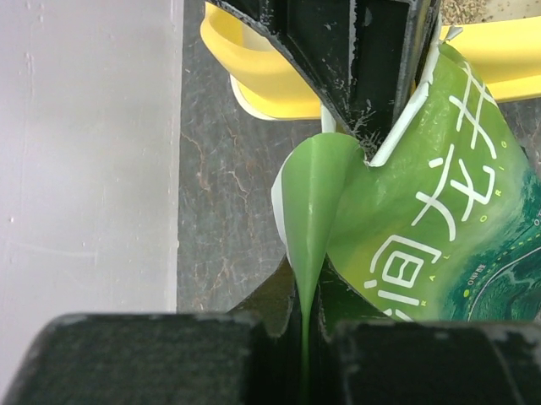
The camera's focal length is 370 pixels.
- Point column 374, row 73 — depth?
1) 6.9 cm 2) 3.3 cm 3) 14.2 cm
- 3)
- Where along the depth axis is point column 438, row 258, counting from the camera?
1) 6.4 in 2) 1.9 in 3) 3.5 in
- 1)
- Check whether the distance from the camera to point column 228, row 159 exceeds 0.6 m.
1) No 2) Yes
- 1)
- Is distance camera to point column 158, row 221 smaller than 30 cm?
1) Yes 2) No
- 2)
